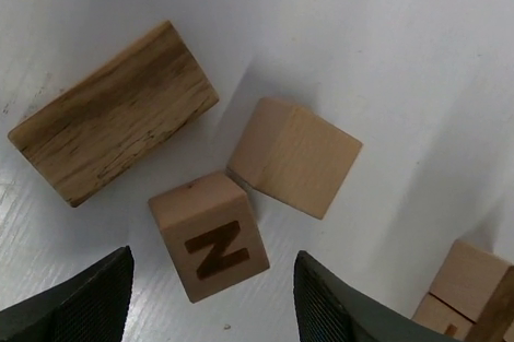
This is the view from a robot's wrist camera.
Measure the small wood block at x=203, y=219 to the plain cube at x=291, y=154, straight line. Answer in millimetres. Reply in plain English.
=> 34mm
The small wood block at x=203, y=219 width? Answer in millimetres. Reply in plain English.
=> About 29mm, judging by the image.
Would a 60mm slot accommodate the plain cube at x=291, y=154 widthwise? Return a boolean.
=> True
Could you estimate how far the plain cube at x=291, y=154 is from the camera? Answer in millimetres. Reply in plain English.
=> Its depth is about 136mm.
